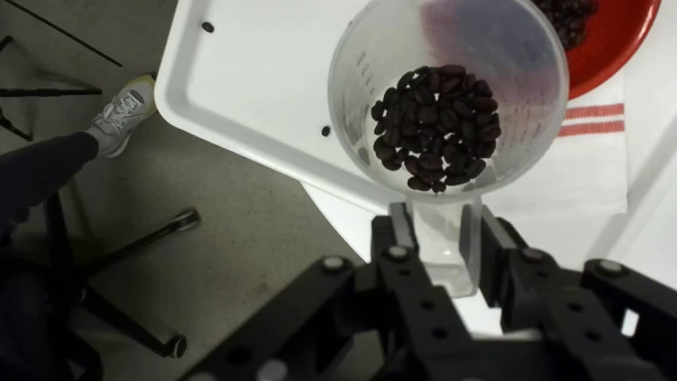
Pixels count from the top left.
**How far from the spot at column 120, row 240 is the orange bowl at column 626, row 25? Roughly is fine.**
5 feet

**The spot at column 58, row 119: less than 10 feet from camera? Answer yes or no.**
yes

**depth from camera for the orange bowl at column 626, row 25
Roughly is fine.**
1 foot

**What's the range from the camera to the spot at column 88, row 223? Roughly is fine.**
5 feet

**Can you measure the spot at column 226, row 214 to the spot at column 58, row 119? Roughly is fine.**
2 feet

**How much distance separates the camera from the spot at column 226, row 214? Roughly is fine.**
4 feet

